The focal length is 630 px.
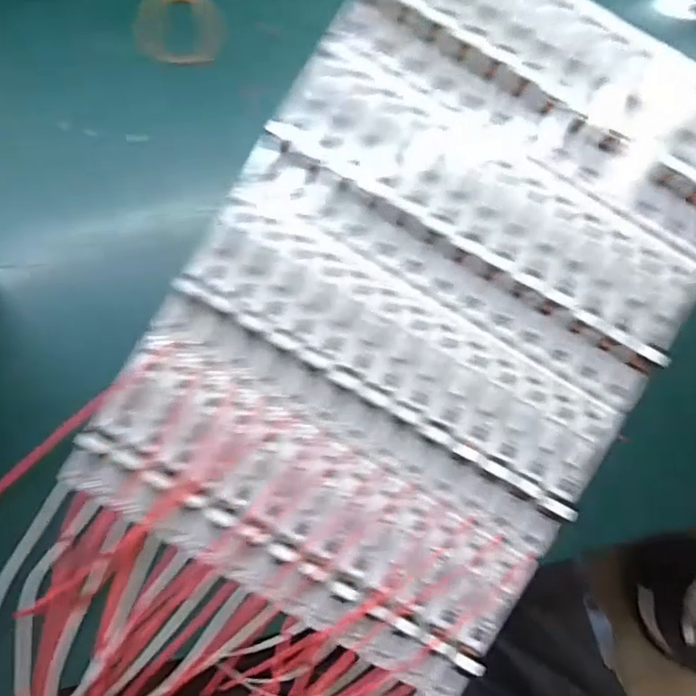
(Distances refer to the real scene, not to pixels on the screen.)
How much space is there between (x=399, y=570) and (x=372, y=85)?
214mm

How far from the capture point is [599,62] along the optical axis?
0.298 m

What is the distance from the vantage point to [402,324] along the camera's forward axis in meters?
0.282

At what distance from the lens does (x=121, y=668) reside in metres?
0.256

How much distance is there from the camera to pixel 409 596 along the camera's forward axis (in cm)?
26.7

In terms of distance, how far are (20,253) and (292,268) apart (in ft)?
0.619

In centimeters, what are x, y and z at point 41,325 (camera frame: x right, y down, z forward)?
(-19.2, -1.2, 38.7)

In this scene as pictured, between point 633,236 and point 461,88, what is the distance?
10.1cm

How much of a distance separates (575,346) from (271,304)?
13.5cm

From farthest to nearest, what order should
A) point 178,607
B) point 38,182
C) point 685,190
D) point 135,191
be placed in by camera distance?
point 135,191
point 38,182
point 685,190
point 178,607

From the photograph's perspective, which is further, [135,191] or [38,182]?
[135,191]

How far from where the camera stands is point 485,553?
0.273m

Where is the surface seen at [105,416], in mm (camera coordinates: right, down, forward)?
(-106, 31, 268)

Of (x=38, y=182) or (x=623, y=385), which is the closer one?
(x=623, y=385)

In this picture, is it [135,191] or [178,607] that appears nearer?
[178,607]

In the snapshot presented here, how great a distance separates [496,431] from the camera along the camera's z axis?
10.86 inches

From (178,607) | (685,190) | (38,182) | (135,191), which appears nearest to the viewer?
(178,607)

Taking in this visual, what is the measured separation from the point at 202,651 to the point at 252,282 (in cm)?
16.2

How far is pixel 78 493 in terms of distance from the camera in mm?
262

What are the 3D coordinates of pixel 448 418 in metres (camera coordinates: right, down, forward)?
(0.044, 0.032, 0.276)

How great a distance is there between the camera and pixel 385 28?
293 millimetres

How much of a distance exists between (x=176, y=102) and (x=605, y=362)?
0.298m

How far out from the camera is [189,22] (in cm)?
29.4
